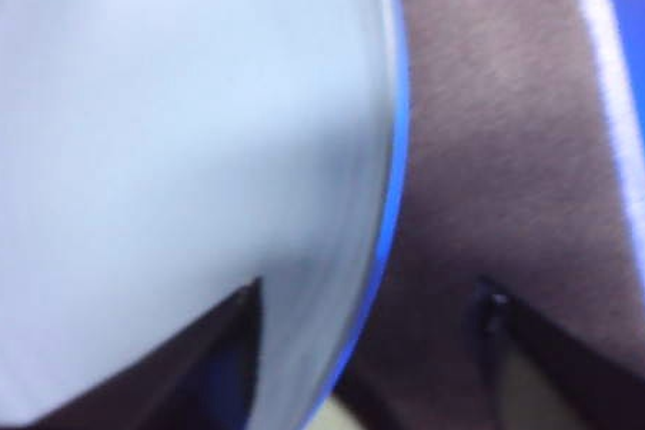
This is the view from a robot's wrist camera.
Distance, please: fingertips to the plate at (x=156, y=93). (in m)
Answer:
0.118
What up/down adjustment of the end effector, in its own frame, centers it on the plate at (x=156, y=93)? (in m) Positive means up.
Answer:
0.022
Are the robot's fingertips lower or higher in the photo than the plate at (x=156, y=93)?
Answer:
lower
